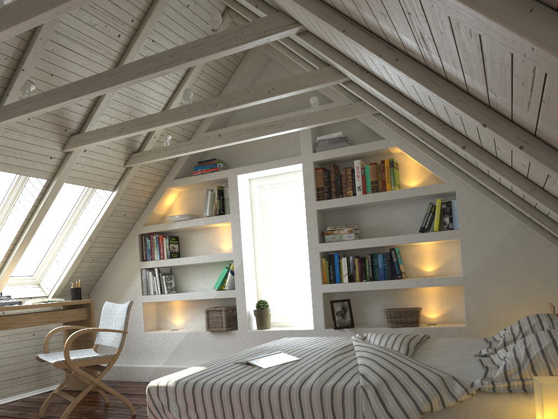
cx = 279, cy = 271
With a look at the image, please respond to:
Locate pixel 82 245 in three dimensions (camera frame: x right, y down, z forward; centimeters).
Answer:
(-173, -23, 422)

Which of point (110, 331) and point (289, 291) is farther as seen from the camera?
point (289, 291)

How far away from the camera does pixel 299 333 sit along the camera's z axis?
12.6 feet

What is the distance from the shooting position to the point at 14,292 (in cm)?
418

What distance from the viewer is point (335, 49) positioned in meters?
1.92

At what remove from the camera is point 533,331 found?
2.20m

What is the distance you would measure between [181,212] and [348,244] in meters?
1.77

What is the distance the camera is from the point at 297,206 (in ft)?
13.9

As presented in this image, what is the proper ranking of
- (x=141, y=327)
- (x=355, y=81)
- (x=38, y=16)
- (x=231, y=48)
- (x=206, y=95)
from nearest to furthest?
(x=38, y=16) < (x=231, y=48) < (x=355, y=81) < (x=206, y=95) < (x=141, y=327)

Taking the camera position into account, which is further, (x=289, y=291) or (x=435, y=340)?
(x=289, y=291)

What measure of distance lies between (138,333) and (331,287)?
78.9 inches

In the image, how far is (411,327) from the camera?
349 centimetres

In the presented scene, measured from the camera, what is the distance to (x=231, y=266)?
4.15 m

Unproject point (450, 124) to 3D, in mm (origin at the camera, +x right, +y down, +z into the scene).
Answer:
(609, -522, 1702)

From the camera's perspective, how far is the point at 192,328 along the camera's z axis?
456 centimetres

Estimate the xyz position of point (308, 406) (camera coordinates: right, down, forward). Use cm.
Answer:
(11, 50, 179)

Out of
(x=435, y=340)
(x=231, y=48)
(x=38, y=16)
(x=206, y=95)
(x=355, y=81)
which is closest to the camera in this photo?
(x=38, y=16)

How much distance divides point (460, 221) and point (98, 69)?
104 inches

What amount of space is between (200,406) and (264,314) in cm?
204

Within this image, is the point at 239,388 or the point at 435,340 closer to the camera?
the point at 239,388

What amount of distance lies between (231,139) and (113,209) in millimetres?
1393

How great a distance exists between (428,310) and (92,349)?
255cm

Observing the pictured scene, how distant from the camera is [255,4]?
208 cm
